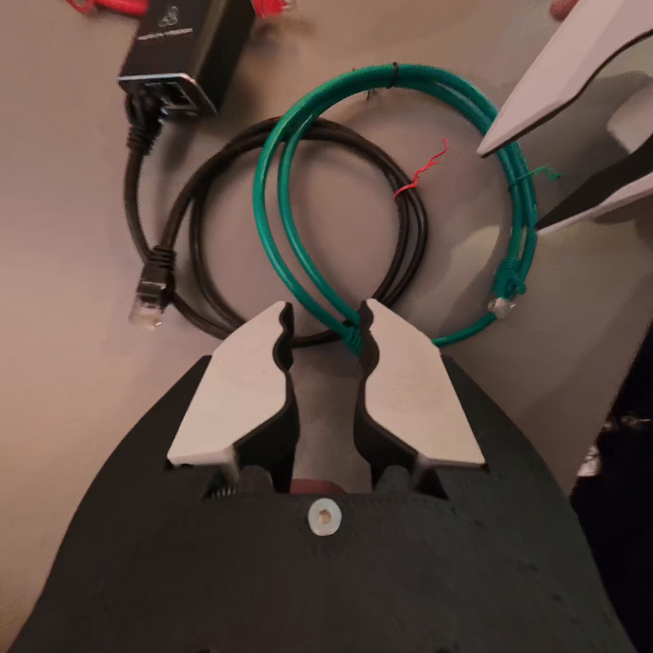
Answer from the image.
the depth at the surface at (235, 421)?
A: 7.0 cm B: 1.9 cm C: 3.6 cm D: 13.5 cm
Answer: A
the depth at the surface at (571, 173)?
A: 35.2 cm B: 19.0 cm C: 5.5 cm D: 10.2 cm
Answer: B
the depth at the surface at (150, 336)?
A: 29.9 cm B: 15.1 cm
Answer: B
the depth at the surface at (463, 241)?
A: 17.9 cm B: 10.0 cm C: 31.9 cm
Answer: A
the depth at the surface at (202, 434)?
A: 3.4 cm B: 6.7 cm
Answer: B
the depth at the surface at (432, 244)?
A: 32.1 cm B: 9.6 cm C: 58.8 cm D: 17.6 cm
Answer: D
In this picture, how far from the camera is the surface at (47, 417)?
A: 22.4 cm B: 14.3 cm C: 9.1 cm
Answer: B
